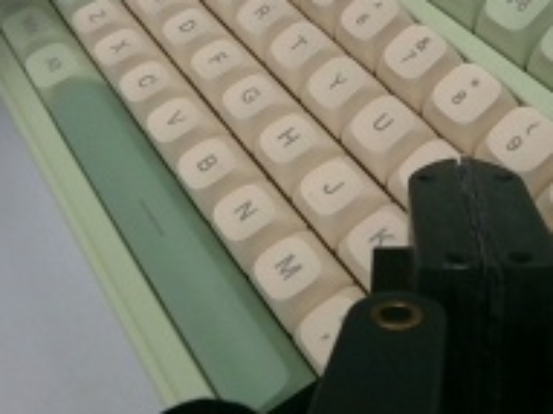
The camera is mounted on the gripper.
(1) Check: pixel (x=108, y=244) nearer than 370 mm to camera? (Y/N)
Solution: Y.
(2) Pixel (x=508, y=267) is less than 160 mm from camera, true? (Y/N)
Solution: Y.
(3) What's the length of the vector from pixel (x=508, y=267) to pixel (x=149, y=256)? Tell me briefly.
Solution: Taking depth into account, pixel (x=508, y=267) and pixel (x=149, y=256) are 104 mm apart.
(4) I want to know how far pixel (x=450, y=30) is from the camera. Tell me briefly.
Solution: Measured from the camera, pixel (x=450, y=30) is 159 mm away.
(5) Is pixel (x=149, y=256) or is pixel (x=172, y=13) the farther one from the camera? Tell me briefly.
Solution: Seen from the camera, of pixel (x=149, y=256) and pixel (x=172, y=13) the further one is pixel (x=172, y=13).
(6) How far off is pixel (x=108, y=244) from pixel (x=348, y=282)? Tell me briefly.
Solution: Straight-line distance, pixel (x=348, y=282) to pixel (x=108, y=244): 65 mm.
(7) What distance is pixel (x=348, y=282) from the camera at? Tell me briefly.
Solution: The z-distance from the camera to pixel (x=348, y=282) is 138 mm.
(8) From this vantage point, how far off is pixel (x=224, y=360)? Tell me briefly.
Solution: The range from the camera to pixel (x=224, y=360) is 138 mm.
